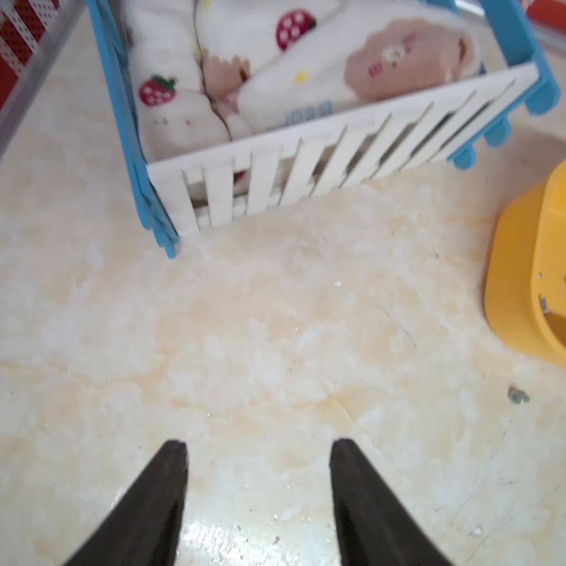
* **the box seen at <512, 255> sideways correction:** Right 0.213 meters.
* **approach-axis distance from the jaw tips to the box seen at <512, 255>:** 0.180 meters.
